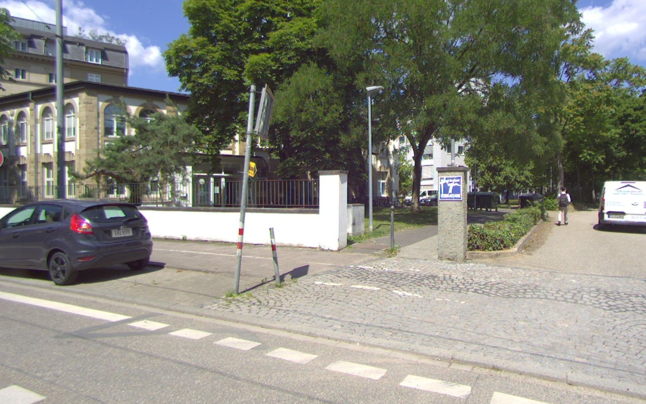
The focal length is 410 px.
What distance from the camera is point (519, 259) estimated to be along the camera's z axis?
8330 millimetres

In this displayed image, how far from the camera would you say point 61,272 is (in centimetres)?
746

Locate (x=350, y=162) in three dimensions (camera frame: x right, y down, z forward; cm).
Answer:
(137, -187, 2025)

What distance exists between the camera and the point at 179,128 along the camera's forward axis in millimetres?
21528

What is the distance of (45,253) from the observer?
304 inches

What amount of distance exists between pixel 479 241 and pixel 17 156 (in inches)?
1265

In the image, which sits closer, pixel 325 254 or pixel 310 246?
pixel 325 254

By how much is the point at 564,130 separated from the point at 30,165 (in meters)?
40.4

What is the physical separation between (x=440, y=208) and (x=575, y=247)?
405cm

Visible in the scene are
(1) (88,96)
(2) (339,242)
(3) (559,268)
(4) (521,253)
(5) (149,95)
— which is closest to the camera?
(3) (559,268)

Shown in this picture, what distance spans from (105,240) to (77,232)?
482 mm

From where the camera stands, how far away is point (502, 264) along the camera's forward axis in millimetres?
7875

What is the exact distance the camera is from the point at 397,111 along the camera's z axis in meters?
14.7

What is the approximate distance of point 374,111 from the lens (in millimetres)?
16127

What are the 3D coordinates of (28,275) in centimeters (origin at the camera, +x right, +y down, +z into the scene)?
(-557, 134, 823)

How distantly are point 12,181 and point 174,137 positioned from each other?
1688cm

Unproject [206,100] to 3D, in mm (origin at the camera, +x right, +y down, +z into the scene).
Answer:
(-7023, -5897, 25289)

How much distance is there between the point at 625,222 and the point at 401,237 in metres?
10.6

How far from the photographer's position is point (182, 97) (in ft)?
93.7

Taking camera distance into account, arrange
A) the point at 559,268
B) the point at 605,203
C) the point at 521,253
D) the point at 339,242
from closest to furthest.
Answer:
the point at 559,268
the point at 521,253
the point at 339,242
the point at 605,203

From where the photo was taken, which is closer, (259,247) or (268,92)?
(268,92)

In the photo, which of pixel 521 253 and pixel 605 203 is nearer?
pixel 521 253

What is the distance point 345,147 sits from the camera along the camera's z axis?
742 inches
